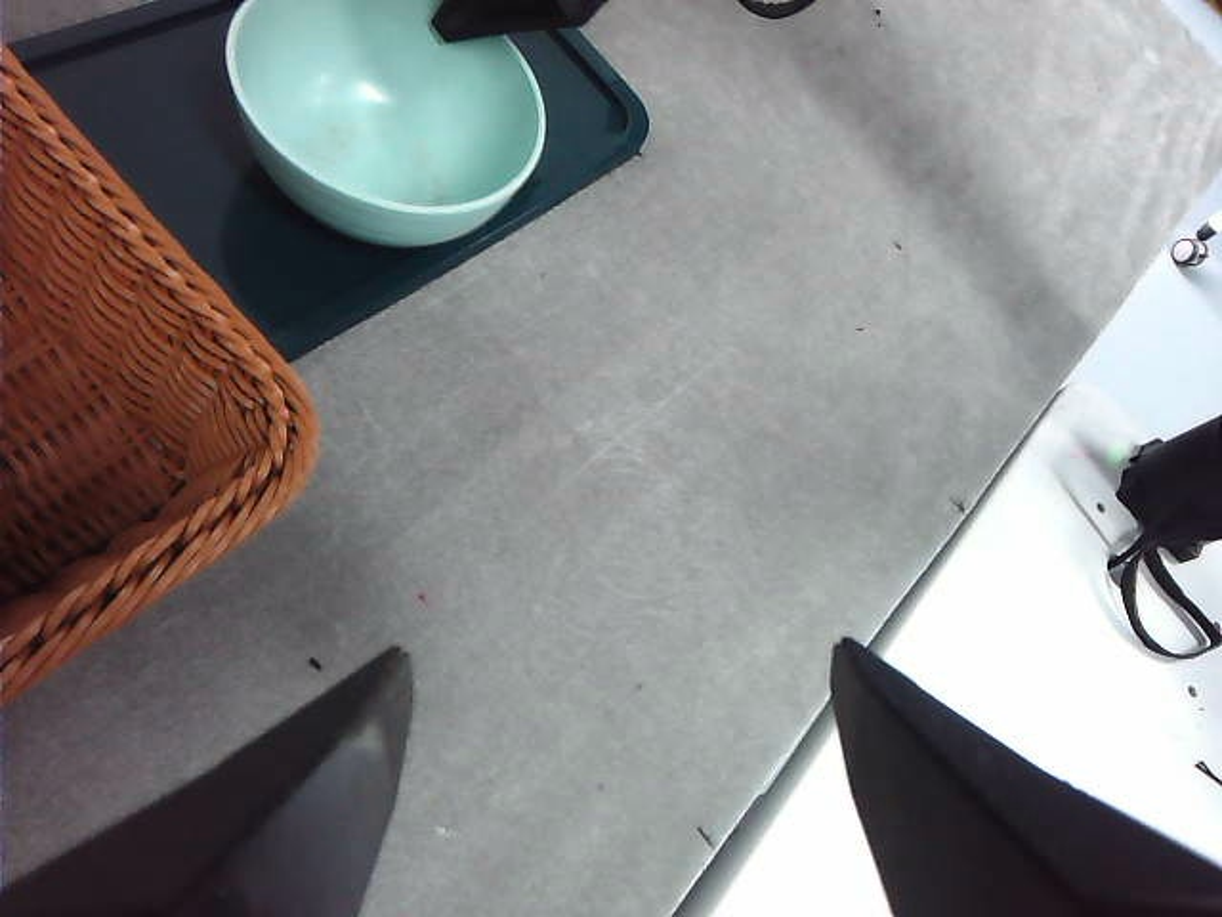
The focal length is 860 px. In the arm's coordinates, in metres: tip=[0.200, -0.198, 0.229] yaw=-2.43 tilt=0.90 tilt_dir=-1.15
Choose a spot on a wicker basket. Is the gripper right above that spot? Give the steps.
Wicker basket: at (159, 430)
Where the gripper would land: (426, 820)
Offset right in the image: about -0.106 m
Offset up in the image: about 0.118 m
Image right, in the arm's axes = (cos(yaw), sin(yaw)) = (cos(-2.43), sin(-2.43)) = (-0.757, -0.653)
Image up, in the arm's axes = (-sin(yaw), cos(yaw)) = (0.653, -0.757)
Move = offset right * image right + offset up * image up = -0.106 * (-0.757, -0.653) + 0.118 * (0.653, -0.757) = (0.157, -0.020) m
Target = tip + move = (0.200, -0.198) + (0.157, -0.020) = (0.357, -0.218) m
Distance to move = sqrt(0.157^2 + (-0.020)^2) = 0.158 m
Lined up (within 0.02 m)? 0.158 >= 0.02, so no
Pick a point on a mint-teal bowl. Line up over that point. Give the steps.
Mint-teal bowl: at (401, 134)
Where the gripper would land: (426, 820)
Offset right in the image: about -0.044 m
Offset up in the image: about 0.284 m
Image right, in the arm's axes = (cos(yaw), sin(yaw)) = (cos(-2.43), sin(-2.43)) = (-0.757, -0.653)
Image up, in the arm's axes = (-sin(yaw), cos(yaw)) = (0.653, -0.757)
Move = offset right * image right + offset up * image up = -0.044 * (-0.757, -0.653) + 0.284 * (0.653, -0.757) = (0.219, -0.186) m
Target = tip + move = (0.200, -0.198) + (0.219, -0.186) = (0.419, -0.384) m
Distance to move = sqrt(0.219^2 + (-0.186)^2) = 0.287 m
Lined up to begin with (within 0.02 m)? 0.287 >= 0.02, so no
